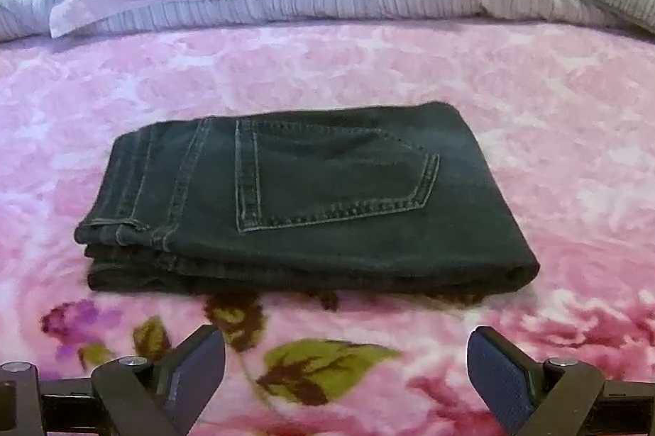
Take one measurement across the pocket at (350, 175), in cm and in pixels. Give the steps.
Actual span ≈ 16.7 cm
Edges: (235, 175), (436, 175)
Apparent span = 436 - 235 = 201 px
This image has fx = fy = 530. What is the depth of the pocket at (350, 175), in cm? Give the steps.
Distance from the camera = focal length · actual span / apparent span = 530 · 16.7 / 201 = 44.0 cm
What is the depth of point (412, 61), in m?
0.74
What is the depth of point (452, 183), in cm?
43.4
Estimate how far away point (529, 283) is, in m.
0.35
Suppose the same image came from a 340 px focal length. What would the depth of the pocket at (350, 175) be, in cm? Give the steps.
Distance from the camera = focal length · actual span / apparent span = 340 · 16.7 / 201 = 28.2 cm
